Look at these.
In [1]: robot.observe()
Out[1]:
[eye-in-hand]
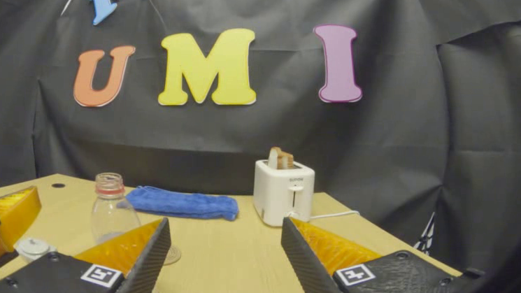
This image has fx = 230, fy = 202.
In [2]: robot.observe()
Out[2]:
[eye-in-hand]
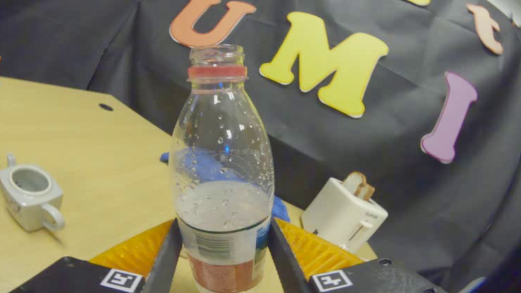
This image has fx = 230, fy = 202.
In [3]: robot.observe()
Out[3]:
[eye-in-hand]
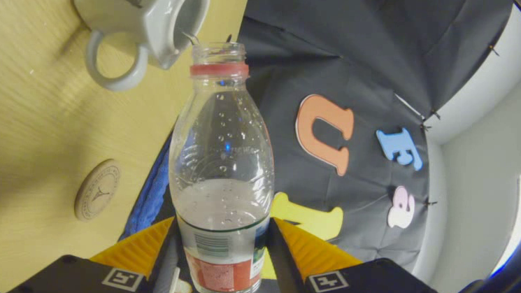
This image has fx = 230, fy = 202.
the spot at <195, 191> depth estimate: 10 cm
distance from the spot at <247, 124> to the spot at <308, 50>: 116 cm
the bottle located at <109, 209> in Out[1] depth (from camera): 18 cm
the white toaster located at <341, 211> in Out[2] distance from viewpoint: 44 cm
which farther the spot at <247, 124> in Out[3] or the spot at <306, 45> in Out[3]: The spot at <306, 45> in Out[3]
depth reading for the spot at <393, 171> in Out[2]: 60 cm
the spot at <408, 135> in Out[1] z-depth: 65 cm
